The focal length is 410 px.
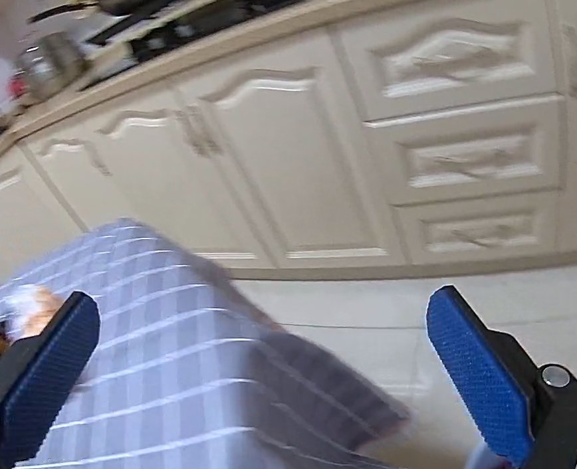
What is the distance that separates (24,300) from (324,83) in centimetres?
64.8

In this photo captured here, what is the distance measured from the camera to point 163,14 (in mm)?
928

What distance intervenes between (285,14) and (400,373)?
33.73 inches

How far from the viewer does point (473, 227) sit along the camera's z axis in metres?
0.92

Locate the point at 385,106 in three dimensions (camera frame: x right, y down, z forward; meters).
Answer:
(0.192, -0.245, 0.760)

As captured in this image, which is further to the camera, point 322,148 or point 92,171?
point 92,171

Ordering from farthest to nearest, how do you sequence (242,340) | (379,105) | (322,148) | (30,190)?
(30,190)
(322,148)
(379,105)
(242,340)

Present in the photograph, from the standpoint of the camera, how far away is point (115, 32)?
38.46 inches

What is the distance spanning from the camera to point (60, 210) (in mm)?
1419

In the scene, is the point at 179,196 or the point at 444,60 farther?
the point at 179,196

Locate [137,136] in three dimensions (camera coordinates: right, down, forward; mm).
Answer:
(-407, -259, 1035)

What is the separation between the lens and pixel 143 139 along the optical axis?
103.7 centimetres

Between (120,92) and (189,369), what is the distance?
871 mm

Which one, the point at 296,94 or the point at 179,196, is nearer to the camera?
the point at 296,94

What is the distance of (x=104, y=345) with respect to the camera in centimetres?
33.8

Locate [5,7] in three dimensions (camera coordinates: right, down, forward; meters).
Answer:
(-1.423, -1.093, 1.459)

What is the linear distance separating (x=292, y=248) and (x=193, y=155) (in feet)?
1.27

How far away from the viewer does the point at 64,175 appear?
1292 mm

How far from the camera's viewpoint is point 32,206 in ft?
4.28

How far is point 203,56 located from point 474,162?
0.61 m

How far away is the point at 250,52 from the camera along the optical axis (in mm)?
759

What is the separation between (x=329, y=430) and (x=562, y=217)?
76.7cm

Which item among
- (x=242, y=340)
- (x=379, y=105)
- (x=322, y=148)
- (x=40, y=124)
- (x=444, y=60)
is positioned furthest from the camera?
(x=40, y=124)
